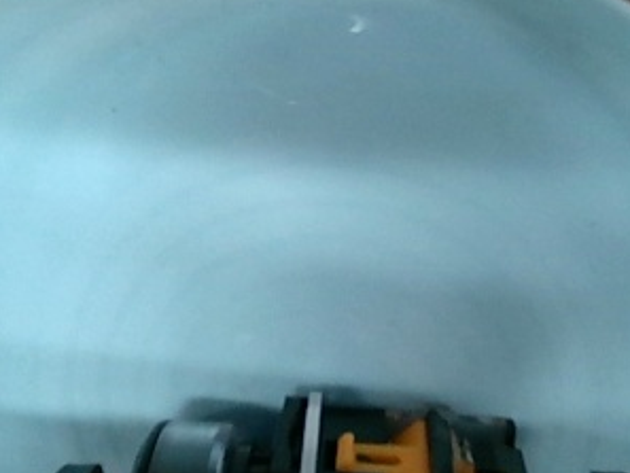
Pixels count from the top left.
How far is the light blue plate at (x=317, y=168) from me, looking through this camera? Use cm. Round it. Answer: 14 cm
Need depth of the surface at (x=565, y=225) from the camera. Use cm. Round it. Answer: 14 cm
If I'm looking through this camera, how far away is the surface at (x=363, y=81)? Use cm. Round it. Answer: 14 cm
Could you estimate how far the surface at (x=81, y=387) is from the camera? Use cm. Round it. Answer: 17 cm
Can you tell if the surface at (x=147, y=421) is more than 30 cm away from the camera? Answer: no
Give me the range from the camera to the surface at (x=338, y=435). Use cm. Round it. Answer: 15 cm
